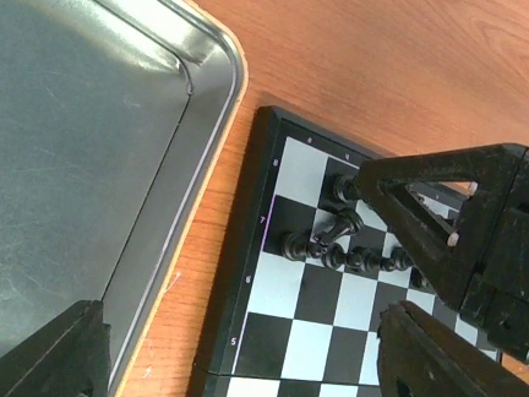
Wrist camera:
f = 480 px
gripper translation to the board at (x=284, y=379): right by 22 mm, down by 148 mm and forward by 114 mm
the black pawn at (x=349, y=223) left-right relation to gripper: right
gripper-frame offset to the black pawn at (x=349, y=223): right by 63 mm, down by 85 mm and forward by 173 mm
